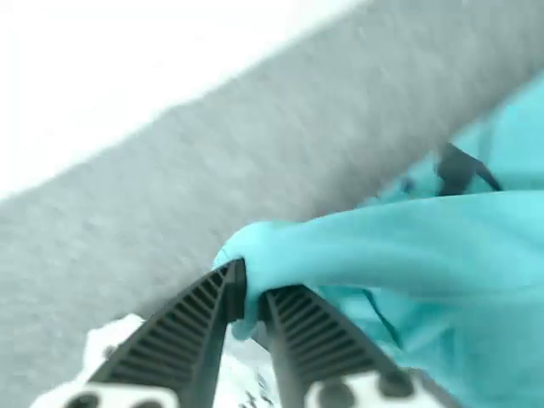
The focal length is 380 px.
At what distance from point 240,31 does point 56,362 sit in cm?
40.4

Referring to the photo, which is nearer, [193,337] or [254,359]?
[193,337]

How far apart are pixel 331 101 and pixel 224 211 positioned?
0.526 ft

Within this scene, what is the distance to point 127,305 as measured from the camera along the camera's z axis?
0.40m

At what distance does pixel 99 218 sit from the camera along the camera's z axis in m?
0.45

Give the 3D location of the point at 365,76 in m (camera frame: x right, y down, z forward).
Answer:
(0.099, -0.133, 0.398)

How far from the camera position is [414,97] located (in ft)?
1.23

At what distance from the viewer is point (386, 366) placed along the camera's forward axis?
0.08 metres

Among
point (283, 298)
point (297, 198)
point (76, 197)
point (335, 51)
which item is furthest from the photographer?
point (76, 197)

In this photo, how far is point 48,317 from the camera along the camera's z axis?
0.42 metres

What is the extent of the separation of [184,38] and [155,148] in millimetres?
128

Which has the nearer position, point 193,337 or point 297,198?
point 193,337

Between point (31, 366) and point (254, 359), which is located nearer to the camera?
point (254, 359)

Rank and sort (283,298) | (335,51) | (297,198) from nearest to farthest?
(283,298), (297,198), (335,51)

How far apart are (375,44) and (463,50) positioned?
0.282 feet

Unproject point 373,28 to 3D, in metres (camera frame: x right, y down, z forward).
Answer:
(0.111, -0.190, 0.415)

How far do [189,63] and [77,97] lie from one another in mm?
130

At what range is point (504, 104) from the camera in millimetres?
344

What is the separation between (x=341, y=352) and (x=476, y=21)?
1.334 feet

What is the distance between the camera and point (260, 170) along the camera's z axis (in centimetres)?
40.3

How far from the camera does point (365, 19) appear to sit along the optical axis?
42.2 cm

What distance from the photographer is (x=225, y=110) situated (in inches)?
17.44

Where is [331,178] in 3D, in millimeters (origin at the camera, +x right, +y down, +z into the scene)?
(59, -26, 374)
